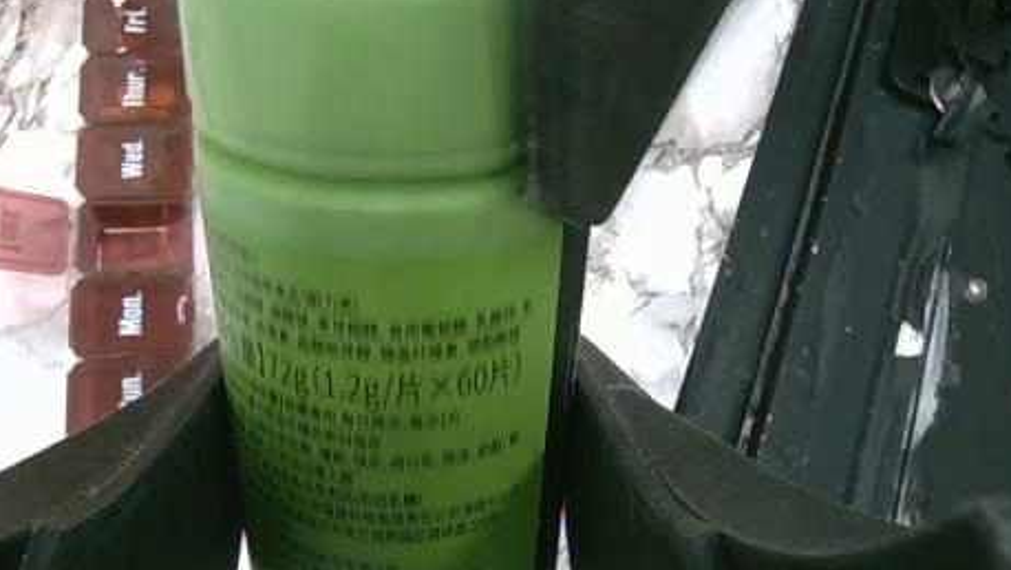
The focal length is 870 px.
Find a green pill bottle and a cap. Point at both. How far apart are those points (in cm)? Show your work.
Green pill bottle: at (398, 301), depth ~ 9.1 cm
Cap: at (347, 43), depth ~ 8.0 cm
Offset across the image ~ 2.5 cm
Depth offset = 9.1 - 8.0 = 1.1 cm
Distance = sqrt(offset across the image**2 + depth offset**2) = sqrt(2.5**2 + 1.1**2) = 2.7 cm
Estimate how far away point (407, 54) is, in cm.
8.0
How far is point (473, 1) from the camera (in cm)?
7.9
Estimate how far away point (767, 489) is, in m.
0.082
